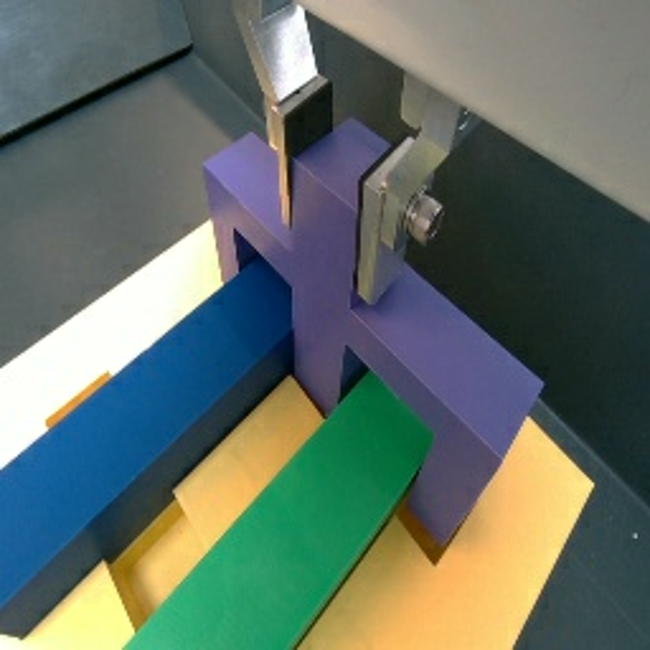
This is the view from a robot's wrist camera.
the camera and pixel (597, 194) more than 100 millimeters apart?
yes

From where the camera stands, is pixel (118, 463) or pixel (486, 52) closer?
pixel (486, 52)

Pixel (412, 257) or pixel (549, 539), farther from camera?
pixel (412, 257)

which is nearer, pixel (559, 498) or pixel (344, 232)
pixel (344, 232)

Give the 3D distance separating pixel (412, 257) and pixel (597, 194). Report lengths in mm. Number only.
130

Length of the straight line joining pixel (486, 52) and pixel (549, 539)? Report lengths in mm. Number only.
172

